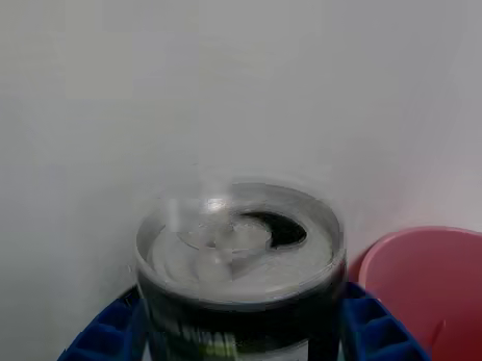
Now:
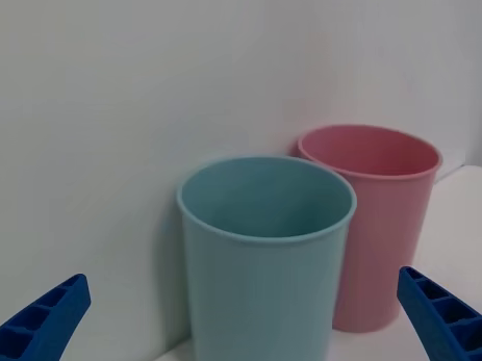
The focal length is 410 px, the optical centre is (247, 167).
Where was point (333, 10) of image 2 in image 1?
[440, 53]
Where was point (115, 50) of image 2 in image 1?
out of view
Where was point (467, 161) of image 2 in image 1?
out of view
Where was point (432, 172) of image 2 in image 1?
out of view
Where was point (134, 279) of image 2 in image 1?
out of view
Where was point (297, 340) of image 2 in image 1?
out of view
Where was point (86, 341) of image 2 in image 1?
out of view
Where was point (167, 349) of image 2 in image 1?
out of view
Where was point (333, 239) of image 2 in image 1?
out of view
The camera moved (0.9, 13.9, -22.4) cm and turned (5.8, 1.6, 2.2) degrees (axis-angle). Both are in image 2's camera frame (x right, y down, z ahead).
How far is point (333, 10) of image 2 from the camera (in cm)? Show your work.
In image 1: (440, 53)
Lens distortion: small
Without the rotation = (440, 53) rotated by (-5.8, -1.6, -2.2) degrees = (418, 91)
Disparity in x = 418 − 333 = 85 px
Pixels from centre = 418 − 247 = 171 px
Depth = (focal length × move right − pixels from centre × move ahead) ÷ disparity = (410 × 0.9 − 171 × (-22.4)) ÷ 85 = (369 − (-3830.4)) ÷ 85 = 4199.4 ÷ 85 = 49.4 cm
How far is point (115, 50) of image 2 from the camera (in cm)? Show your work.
In image 1: out of view, so can't triangulate
Depth ≈ 33.9 cm
